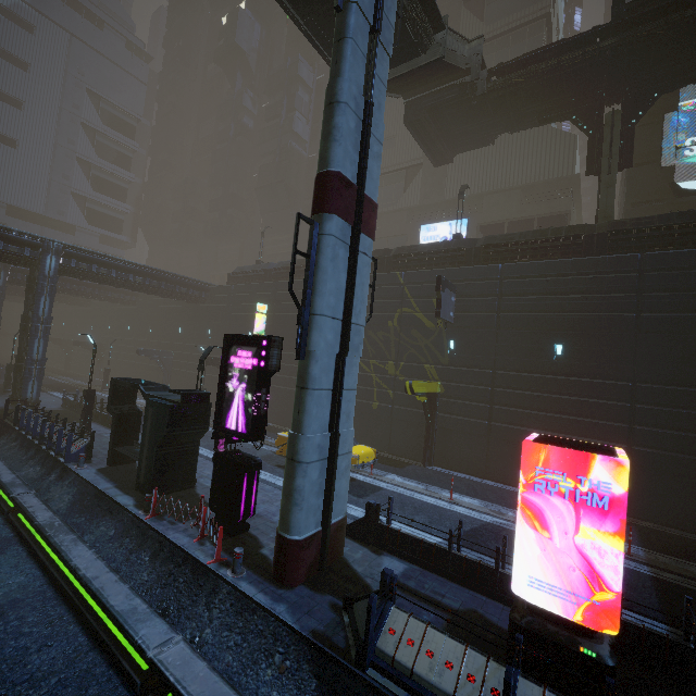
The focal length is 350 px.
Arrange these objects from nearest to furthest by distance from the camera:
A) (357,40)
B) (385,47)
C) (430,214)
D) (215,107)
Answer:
1. (357,40)
2. (385,47)
3. (430,214)
4. (215,107)

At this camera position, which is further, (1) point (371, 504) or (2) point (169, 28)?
(2) point (169, 28)

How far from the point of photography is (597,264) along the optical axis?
55.5 ft

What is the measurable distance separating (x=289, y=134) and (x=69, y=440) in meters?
47.7

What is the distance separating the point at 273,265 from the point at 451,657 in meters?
30.2

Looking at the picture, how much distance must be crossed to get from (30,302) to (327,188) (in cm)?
2771

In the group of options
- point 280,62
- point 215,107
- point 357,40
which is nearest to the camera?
point 357,40

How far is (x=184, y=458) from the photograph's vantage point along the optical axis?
13.3 meters

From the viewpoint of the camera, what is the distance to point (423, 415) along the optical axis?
69.5 feet

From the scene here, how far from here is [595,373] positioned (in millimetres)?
16703

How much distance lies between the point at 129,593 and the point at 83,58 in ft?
274

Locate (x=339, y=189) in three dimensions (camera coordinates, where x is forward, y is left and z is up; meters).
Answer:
(8.71, 0.20, 3.96)

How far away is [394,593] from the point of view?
6.98m

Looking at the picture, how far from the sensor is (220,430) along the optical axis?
36.8 ft

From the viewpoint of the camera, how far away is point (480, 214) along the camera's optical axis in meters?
35.6

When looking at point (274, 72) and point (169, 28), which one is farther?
point (169, 28)

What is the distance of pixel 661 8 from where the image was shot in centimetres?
1670

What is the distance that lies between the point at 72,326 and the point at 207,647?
6581cm

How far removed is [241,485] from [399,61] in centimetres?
1979

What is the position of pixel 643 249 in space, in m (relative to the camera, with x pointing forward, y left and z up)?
(16.42, -13.93, 4.64)

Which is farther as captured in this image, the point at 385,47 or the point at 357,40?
the point at 385,47

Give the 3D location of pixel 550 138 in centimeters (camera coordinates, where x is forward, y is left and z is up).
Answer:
(3259, -1900, 1961)

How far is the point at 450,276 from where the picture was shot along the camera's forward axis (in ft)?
69.1
